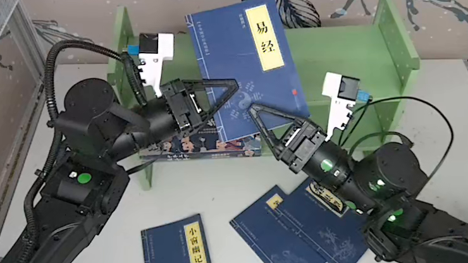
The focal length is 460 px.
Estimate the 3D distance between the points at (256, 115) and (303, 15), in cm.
63.1
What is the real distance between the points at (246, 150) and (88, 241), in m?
0.409
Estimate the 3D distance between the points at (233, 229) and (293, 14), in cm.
55.3
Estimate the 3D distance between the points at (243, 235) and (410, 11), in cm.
69.4
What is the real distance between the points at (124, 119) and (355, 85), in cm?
29.9
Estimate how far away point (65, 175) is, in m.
0.544
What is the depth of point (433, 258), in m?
0.544
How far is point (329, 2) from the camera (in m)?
1.134
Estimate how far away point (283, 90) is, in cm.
63.6
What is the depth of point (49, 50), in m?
0.528
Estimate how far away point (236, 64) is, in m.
0.633
